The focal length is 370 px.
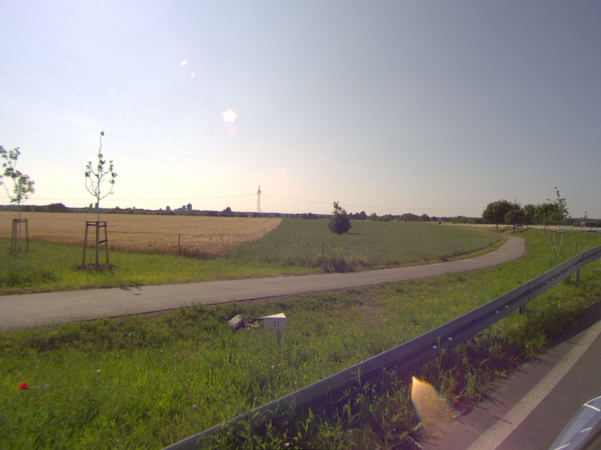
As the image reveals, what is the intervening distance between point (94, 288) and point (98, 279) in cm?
137

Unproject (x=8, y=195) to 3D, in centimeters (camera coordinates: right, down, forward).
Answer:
(-1585, -157, 2011)

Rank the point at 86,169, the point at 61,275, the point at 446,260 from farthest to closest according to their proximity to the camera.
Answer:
the point at 446,260
the point at 86,169
the point at 61,275

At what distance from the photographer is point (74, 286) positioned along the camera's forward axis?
979 centimetres

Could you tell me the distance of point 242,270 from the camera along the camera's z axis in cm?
1441

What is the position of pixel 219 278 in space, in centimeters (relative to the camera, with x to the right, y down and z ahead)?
(-269, 173, 1251)

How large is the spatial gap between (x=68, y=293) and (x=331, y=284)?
7.22 meters

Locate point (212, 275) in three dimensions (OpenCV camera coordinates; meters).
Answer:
(-3.01, 1.66, 12.74)

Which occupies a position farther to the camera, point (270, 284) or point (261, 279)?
point (261, 279)

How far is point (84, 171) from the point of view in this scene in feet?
44.2

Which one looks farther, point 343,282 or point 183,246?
point 183,246

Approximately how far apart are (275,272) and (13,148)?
1600 cm

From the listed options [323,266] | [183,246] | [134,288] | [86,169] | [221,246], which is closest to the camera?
[134,288]

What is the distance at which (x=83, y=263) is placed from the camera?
14.8 m

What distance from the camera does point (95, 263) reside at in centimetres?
1358

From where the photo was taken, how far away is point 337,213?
76049 millimetres

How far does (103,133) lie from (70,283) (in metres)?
6.89

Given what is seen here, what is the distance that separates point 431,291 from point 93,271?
11528mm

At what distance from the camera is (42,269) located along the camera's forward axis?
12433mm

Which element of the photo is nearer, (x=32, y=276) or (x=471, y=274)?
(x=32, y=276)

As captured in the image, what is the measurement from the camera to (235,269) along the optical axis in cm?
1437

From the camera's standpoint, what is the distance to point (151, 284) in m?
10.7

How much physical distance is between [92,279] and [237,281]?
4261mm
